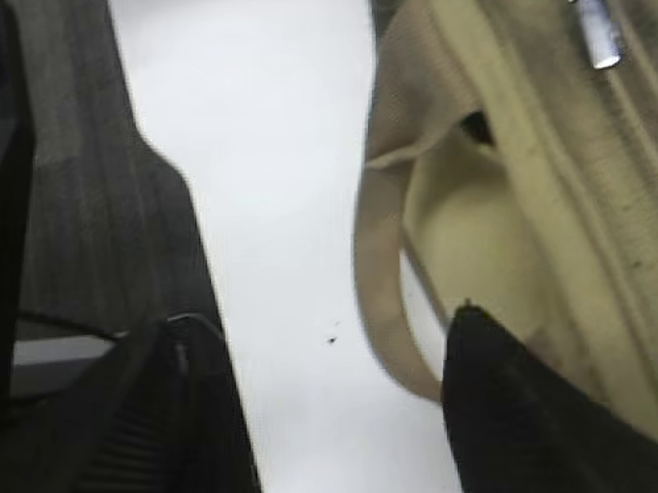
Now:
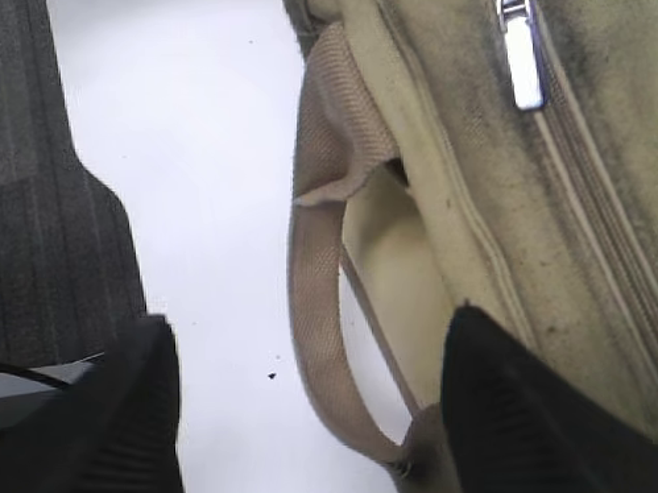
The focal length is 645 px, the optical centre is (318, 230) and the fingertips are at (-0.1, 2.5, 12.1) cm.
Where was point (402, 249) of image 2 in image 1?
[467, 210]
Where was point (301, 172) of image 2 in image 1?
[373, 136]
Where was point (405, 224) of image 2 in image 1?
[469, 188]
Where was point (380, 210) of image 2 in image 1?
[439, 181]
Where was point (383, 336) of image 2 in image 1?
[437, 300]
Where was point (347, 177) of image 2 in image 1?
[420, 139]
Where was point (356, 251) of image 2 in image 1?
[414, 220]
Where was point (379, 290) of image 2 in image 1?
[438, 251]
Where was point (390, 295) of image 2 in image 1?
[450, 255]
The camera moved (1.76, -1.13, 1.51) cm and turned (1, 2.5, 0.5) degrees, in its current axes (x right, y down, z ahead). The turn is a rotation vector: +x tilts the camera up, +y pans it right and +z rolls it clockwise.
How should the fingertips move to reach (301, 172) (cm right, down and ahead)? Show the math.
Same point in image 1: (373, 136)
Lens distortion: small
With the camera's turn undone = (373, 136) rotated by (-1, -2.5, -0.5) degrees = (344, 147)
Disparity in x = 344 − 301 = 43 px
Pixels from centre = 344 − 318 = 26 px
Depth = (focal length × move right − pixels from centre × move ahead) / disparity = (645 × 1.76 − 26 × 1.51) / 43 = (1135.2 − 39.26) / 43 = 1095.94 / 43 = 25.5 cm
Right of the camera = (x − centre x) × depth / focal length = (301 − 318) × 25.5 / 645 = -0.7 cm
Down from the camera = (y − centre y) × depth / focal length = (172 − 230) × 25.5 / 645 = -2.3 cm
Offset = (right, down, depth) − fingertips = (-0.7, -2.3, 25.5) − (-0.1, 2.5, 12.1) = (-0.6, -4.8, 13.4) cm
Would closing now pinch that exact spot? no
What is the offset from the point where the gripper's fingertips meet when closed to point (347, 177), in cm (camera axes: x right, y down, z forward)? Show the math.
Same point in image 1: (420, 139)
Lens distortion: small
With the camera's turn undone = (420, 139) rotated by (-1, -2.5, -0.5) degrees = (390, 150)
Disparity in x = 390 − 347 = 43 px
Pixels from centre = 390 − 318 = 72 px
Depth = (focal length × move right − pixels from centre × move ahead) / disparity = (645 × 1.76 − 72 × 1.51) / 43 = (1135.2 − 108.72) / 43 = 1026.48 / 43 = 23.9 cm
Right of the camera = (x − centre x) × depth / focal length = (347 − 318) × 23.9 / 645 = 1.1 cm
Down from the camera = (y − centre y) × depth / focal length = (177 − 230) × 23.9 / 645 = -2.0 cm
Offset = (right, down, depth) − fingertips = (1.1, -2.0, 23.9) − (-0.1, 2.5, 12.1) = (1.2, -4.5, 11.8) cm
Would closing now pinch that exact spot? no
